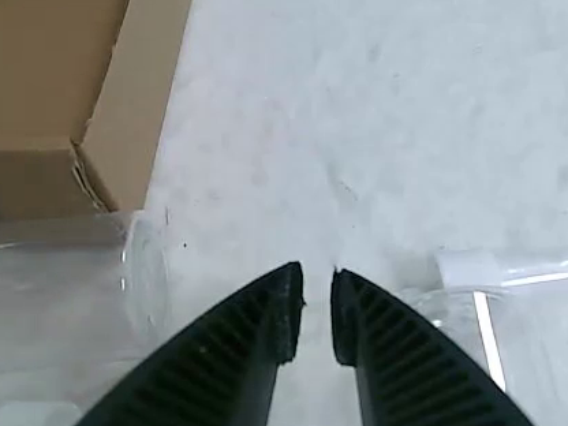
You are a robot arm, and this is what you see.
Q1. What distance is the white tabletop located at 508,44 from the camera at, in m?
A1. Approximately 0.264 m.

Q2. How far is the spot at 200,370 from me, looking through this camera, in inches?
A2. Approximately 4.0 in.

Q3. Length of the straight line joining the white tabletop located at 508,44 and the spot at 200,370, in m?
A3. Approximately 0.221 m.

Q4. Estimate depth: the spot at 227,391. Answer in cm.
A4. Approximately 9.8 cm.

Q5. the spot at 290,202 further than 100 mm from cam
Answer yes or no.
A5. Yes.

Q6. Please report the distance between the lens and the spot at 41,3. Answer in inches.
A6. Approximately 11.8 in.

